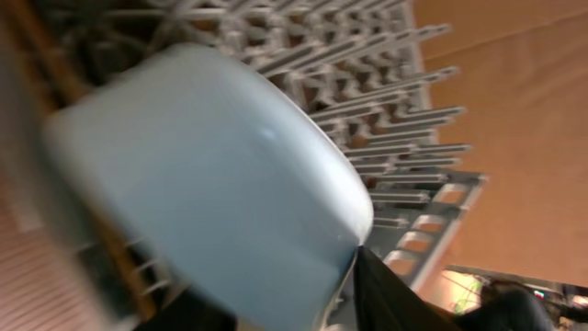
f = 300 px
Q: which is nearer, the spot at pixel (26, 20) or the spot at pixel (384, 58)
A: spot at pixel (26, 20)
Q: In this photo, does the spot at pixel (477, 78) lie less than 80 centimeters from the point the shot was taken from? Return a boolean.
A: true
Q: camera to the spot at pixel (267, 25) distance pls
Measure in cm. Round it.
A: 26
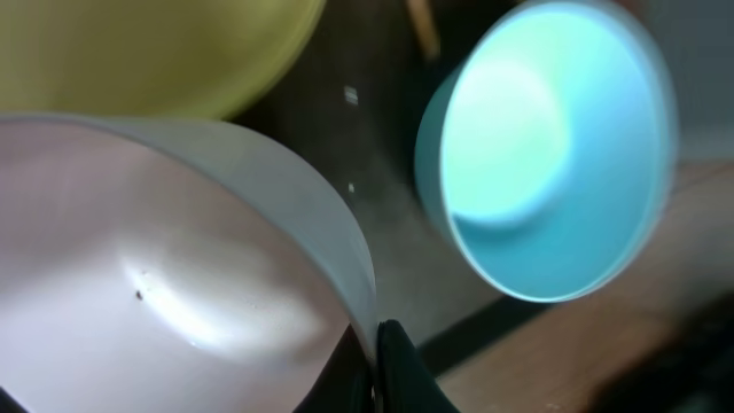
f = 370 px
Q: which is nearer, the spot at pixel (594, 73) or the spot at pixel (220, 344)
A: spot at pixel (220, 344)
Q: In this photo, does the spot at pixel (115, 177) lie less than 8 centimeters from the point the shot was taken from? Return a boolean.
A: false
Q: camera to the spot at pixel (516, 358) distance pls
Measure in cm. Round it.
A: 22
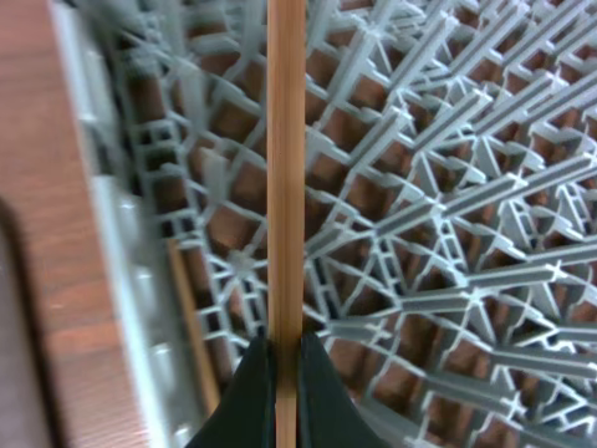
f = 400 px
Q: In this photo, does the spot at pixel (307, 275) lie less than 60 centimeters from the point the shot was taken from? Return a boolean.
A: true
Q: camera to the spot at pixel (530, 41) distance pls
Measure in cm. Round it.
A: 33
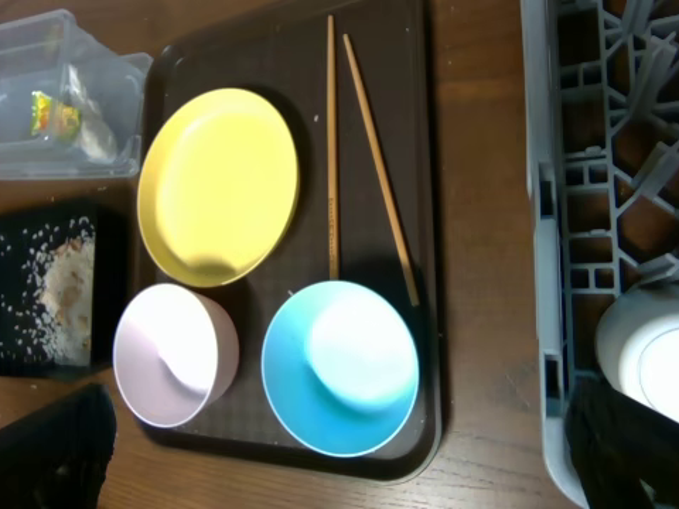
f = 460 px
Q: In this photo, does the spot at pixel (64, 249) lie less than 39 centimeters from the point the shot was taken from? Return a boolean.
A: false
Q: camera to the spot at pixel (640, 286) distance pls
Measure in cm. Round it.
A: 27
